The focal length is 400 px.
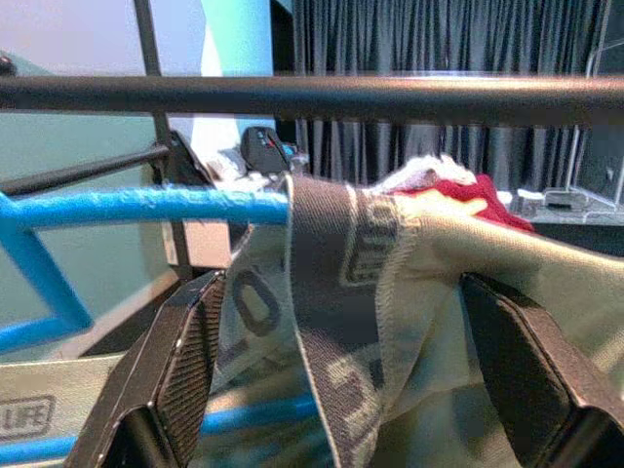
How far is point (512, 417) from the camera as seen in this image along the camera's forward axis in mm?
81

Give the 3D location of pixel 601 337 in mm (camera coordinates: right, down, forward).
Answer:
(79, 30, 107)

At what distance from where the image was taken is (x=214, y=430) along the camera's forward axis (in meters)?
0.104

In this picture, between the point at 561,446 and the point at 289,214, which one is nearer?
the point at 561,446

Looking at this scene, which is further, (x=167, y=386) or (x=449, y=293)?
(x=449, y=293)

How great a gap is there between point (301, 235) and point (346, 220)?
0.041 feet

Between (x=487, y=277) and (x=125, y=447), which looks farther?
(x=487, y=277)

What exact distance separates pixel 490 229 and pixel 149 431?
0.085 meters

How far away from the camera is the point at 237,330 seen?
0.108 meters

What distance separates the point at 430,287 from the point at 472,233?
0.017m

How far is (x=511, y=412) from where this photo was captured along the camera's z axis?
81 mm

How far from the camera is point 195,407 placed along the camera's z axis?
0.080 metres

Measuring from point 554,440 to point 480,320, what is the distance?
0.110 feet

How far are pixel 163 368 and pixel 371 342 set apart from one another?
0.049 m

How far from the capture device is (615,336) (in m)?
0.106

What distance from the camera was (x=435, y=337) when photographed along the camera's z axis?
0.347 ft

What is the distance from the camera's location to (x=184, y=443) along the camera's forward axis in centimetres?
7.4

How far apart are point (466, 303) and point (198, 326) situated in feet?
0.223

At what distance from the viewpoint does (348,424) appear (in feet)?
0.299

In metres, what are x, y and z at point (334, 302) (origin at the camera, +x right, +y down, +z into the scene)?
(0.006, 0.018, 0.093)

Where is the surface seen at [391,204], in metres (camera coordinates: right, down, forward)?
(0.022, -0.007, 0.106)
